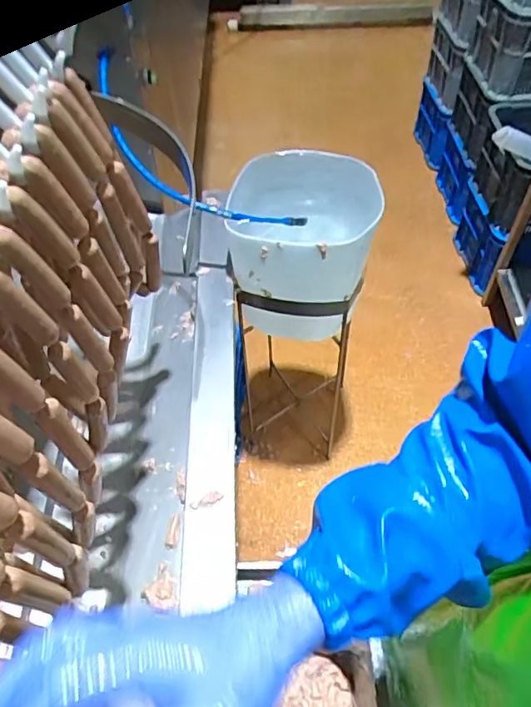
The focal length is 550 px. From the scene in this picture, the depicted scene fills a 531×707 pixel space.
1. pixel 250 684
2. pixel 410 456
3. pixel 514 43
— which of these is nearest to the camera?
pixel 250 684

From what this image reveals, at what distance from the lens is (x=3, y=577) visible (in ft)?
1.213

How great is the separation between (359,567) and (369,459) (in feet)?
3.878

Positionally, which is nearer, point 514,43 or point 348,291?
point 348,291

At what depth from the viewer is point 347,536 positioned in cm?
32.7

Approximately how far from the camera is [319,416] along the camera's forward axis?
1.567 m

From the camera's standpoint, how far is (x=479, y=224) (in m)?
1.949

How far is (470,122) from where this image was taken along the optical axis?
1.909 meters

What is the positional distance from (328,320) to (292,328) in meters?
0.075

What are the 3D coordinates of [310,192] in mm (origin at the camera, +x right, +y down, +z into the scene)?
(90, -321, 1087)

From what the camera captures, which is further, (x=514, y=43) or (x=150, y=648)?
(x=514, y=43)

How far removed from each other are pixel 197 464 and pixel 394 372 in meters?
0.937

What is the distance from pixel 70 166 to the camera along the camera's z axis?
1.824 feet

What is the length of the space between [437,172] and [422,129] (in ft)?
0.827

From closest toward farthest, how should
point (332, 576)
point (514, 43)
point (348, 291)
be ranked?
point (332, 576) < point (348, 291) < point (514, 43)

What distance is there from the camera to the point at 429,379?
163.0cm

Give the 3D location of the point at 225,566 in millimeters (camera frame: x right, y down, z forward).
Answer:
(-55, 297, 758)

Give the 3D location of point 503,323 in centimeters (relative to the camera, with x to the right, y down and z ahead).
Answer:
(77.2, -9.6, 177.2)

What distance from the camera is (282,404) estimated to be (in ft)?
5.220

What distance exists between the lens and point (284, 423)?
1.548 meters

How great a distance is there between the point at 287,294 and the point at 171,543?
50.0 cm

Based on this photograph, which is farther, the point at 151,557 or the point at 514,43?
the point at 514,43

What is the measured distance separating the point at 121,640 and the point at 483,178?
185.9 cm
